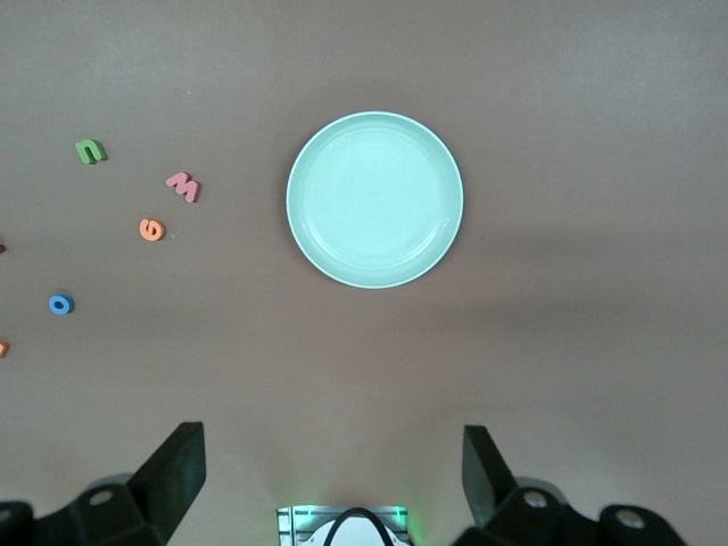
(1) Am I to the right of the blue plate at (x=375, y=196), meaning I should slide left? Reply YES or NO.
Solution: NO
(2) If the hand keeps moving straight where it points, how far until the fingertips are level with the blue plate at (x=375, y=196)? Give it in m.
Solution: 0.363 meters more.
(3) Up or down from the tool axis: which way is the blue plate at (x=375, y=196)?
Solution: It's up.
